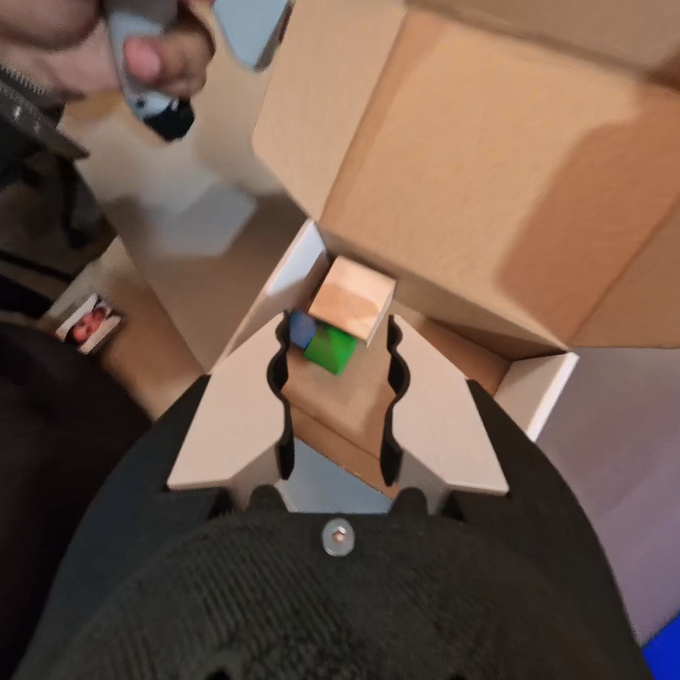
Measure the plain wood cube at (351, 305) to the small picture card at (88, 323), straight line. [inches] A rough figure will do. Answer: 12
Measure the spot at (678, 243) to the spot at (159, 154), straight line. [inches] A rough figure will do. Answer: 13
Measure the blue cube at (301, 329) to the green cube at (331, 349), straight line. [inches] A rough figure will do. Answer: 1
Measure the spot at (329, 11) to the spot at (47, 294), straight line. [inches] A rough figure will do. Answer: 55
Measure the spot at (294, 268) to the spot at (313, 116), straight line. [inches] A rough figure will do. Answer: 3
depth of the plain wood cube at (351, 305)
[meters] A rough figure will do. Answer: 0.17
